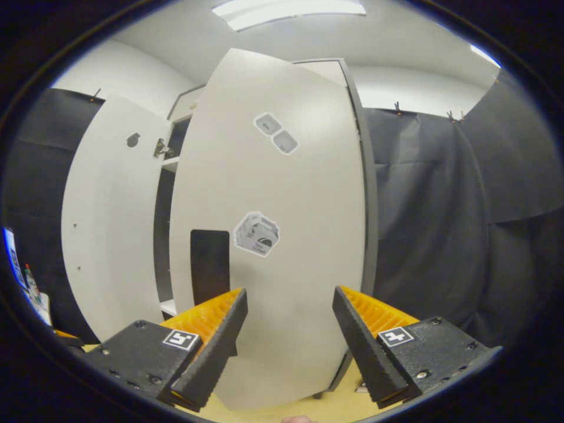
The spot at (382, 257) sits 26.3 inches from the camera.
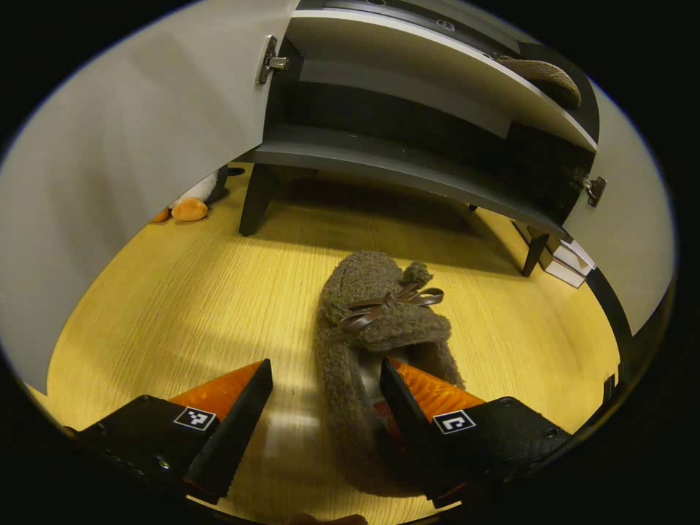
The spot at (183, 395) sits 2.9 inches from the camera.
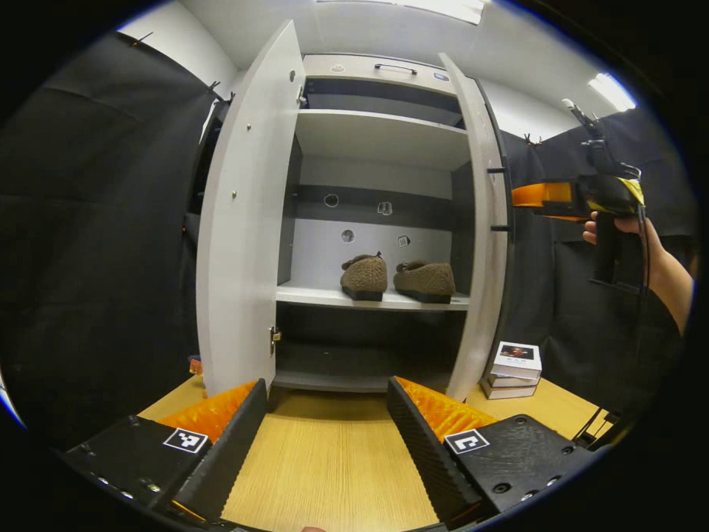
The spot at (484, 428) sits 2.7 inches from the camera.
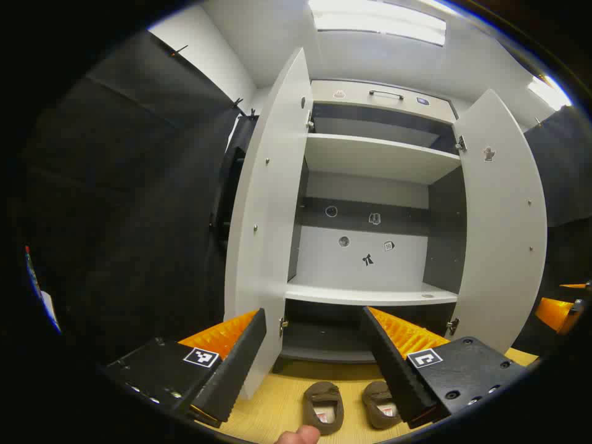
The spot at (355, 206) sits 26.6 inches from the camera.
